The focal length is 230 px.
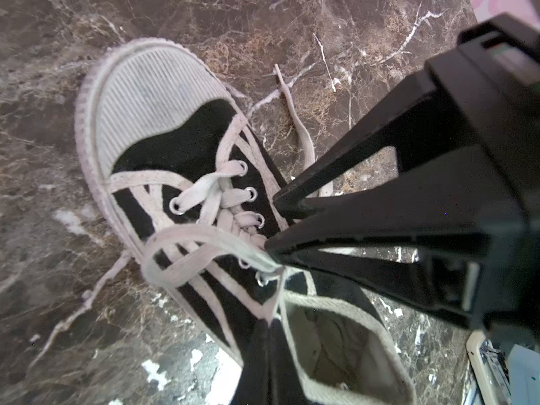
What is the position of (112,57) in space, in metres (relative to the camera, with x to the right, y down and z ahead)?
(-0.075, -0.064, 0.106)

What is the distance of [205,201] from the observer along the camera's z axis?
0.118 m

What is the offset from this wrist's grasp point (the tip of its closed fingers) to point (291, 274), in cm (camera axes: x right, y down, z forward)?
(1.4, -1.4, 2.9)

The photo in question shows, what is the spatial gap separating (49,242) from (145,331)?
0.070 metres

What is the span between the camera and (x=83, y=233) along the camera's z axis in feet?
0.410

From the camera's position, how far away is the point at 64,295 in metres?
0.119

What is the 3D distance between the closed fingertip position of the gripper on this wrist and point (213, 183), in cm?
7.1

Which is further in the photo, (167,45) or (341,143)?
(167,45)

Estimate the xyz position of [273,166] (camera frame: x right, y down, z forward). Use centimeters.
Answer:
(0.2, -2.0, 13.9)

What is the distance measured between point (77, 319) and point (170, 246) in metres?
0.071

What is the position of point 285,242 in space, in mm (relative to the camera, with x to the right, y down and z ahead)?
(6, 16, 95)

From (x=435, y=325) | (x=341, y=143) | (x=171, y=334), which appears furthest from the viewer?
(x=435, y=325)

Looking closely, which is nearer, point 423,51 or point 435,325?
point 435,325

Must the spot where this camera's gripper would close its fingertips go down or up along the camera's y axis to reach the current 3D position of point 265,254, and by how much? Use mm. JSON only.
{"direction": "up", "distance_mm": 26}

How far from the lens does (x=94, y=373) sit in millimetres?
122

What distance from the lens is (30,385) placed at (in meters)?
0.110

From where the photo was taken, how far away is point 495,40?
75 mm

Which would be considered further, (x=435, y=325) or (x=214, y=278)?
(x=435, y=325)

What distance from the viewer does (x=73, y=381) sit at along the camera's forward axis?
0.118 meters

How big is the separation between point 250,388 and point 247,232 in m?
0.073

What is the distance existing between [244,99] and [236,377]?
0.192 m

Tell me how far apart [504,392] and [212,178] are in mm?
445

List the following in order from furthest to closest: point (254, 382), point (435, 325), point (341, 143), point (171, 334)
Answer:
point (435, 325) > point (171, 334) > point (341, 143) > point (254, 382)

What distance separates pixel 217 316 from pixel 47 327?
0.090 m

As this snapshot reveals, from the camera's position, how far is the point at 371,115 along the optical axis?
0.297 ft

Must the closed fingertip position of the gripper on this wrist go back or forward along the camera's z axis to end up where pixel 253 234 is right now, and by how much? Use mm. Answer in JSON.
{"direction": "forward", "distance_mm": 33}

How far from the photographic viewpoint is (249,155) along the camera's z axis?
0.131 meters
